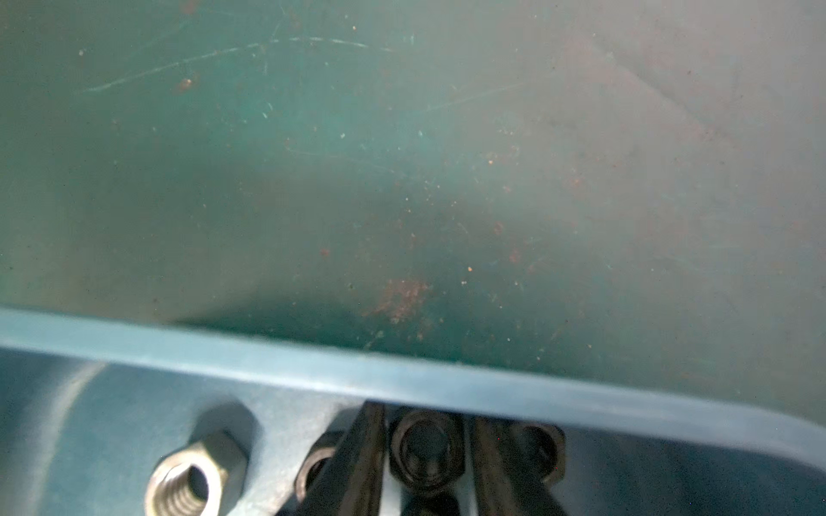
Going sideways from the right border of the picture to the silver nut at [196, 480], would the path cross the black nut at [426, 434]'s horizontal position? Return JSON.
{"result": "yes"}

If this camera image were flipped horizontally twice, which side of the silver nut at [196, 480] would the black nut at [426, 434] be on: right or left? Return JSON.
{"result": "right"}

